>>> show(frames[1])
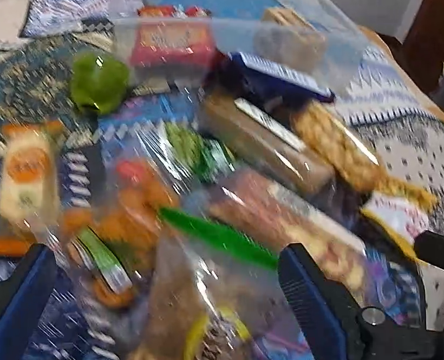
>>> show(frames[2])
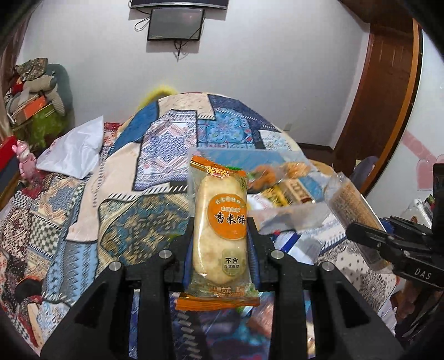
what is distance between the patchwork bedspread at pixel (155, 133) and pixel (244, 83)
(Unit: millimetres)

1151

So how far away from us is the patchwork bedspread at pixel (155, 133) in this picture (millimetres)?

472

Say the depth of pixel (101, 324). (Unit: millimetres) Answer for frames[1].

165

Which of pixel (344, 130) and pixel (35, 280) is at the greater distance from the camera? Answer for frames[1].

pixel (344, 130)

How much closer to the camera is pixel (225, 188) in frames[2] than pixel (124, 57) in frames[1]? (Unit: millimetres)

150

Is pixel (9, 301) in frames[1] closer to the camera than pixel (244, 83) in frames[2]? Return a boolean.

true

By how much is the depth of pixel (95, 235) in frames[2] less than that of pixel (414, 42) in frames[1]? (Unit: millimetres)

1635

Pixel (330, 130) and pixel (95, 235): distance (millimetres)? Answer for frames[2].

2417

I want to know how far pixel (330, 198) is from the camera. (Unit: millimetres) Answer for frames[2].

135

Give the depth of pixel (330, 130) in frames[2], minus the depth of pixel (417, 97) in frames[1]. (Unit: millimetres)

1419

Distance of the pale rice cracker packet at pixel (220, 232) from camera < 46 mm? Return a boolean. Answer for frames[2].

false

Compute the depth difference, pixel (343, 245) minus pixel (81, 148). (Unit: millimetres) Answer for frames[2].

-334

